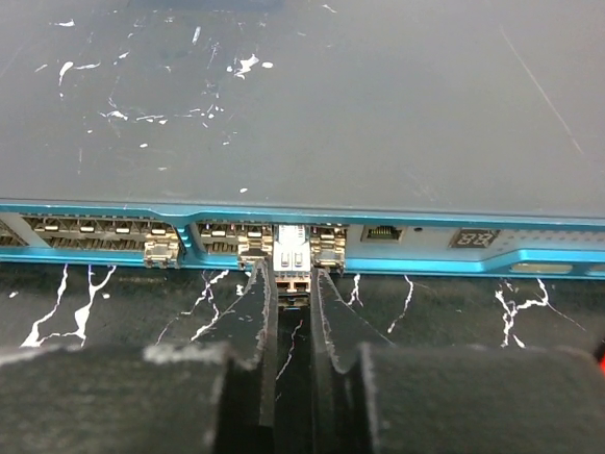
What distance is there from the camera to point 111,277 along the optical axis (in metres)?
0.175

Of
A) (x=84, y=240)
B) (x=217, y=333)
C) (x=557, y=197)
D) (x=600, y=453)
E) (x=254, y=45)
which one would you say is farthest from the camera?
(x=254, y=45)

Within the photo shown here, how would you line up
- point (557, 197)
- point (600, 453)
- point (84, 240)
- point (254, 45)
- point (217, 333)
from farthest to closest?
point (254, 45)
point (84, 240)
point (557, 197)
point (217, 333)
point (600, 453)

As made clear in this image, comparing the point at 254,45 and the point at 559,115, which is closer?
the point at 559,115

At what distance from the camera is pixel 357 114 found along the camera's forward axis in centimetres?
17.0

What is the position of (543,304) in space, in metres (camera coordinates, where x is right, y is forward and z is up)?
(0.103, 0.173, -0.033)

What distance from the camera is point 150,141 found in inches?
6.30

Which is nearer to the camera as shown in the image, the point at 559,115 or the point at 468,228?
the point at 468,228

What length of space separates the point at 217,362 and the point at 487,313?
15.7 cm

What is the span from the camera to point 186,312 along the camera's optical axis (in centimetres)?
16.8

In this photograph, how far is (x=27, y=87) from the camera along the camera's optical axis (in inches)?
6.87

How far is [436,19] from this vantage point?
0.207m

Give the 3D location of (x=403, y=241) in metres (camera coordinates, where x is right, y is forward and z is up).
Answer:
(0.040, 0.161, -0.006)

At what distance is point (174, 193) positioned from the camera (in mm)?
147

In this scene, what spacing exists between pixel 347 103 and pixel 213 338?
0.123 metres

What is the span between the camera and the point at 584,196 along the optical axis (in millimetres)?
149

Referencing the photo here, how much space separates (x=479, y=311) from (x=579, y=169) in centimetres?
6.8

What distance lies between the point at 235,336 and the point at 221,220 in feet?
0.236

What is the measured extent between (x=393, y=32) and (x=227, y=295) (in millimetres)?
149

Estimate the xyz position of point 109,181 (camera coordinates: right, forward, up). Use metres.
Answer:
(-0.071, 0.149, 0.017)

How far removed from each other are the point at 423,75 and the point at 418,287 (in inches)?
3.75

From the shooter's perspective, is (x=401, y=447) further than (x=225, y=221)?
No

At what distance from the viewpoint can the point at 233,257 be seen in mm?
173
